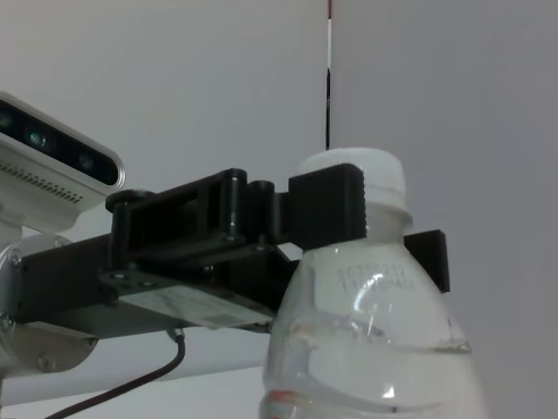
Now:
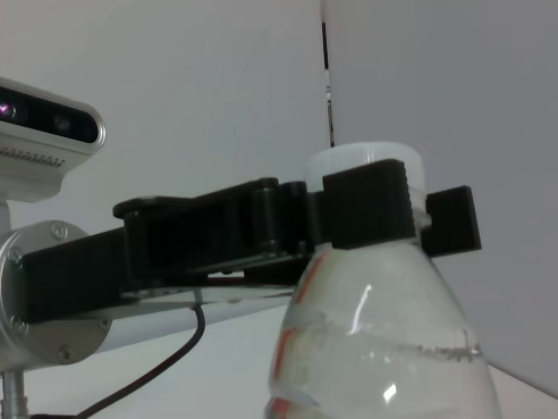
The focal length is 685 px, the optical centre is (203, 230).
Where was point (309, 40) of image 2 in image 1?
[309, 113]
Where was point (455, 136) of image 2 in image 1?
[440, 218]
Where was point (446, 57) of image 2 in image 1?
[437, 142]
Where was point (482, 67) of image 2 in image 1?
[470, 155]
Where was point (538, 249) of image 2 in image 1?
[511, 333]
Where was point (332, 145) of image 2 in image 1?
hidden
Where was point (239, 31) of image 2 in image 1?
[244, 97]
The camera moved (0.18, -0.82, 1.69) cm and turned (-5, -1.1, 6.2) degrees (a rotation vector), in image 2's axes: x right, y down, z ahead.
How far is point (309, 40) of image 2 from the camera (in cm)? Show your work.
Same point in image 1: (309, 113)
Lens distortion: small
Corrected for the turn = (309, 113) rotated by (5, 1.1, -6.2) degrees = (308, 38)
Shift in y = 38 - 40 = -2 px, too small to triangulate
Depth ≈ 77.1 cm
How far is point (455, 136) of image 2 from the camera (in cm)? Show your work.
Same point in image 1: (440, 218)
Lens distortion: small
Corrected for the turn = (440, 218) rotated by (5, 1.1, -6.2) degrees = (451, 131)
Shift in y = 131 - 136 = -5 px, too small to triangulate
Depth ≈ 62.5 cm
